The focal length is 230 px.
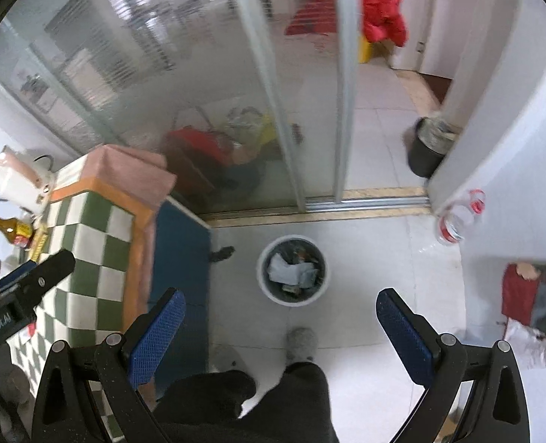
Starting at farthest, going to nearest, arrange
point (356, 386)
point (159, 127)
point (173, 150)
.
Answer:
point (356, 386), point (173, 150), point (159, 127)

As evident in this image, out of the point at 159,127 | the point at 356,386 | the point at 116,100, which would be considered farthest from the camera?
the point at 356,386

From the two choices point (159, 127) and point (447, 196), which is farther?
point (447, 196)

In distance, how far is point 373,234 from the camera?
1.02 meters

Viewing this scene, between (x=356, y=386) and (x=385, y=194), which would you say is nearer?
(x=356, y=386)

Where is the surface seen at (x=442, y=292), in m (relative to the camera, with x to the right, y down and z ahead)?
(0.812, 0.338, 0.846)

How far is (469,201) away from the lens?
2.229 feet

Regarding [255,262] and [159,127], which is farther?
[255,262]

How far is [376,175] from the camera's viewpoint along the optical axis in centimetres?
111.3

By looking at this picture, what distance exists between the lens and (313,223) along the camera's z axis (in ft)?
3.59

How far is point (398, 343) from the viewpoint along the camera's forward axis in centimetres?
7.9

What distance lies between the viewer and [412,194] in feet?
3.40

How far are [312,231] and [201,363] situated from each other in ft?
2.64

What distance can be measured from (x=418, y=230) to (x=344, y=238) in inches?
15.39

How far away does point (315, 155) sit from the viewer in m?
0.76

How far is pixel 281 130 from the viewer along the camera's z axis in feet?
1.90

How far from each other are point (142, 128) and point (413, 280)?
1.22 m

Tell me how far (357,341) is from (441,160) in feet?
3.02

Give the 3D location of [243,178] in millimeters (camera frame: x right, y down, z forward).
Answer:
(-112, -164, 860)

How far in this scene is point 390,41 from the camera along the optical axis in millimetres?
1250

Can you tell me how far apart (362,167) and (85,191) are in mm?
1196

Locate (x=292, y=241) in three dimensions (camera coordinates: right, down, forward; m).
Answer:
(0.072, 0.073, 0.836)

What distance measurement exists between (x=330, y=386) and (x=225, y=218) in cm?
97.6
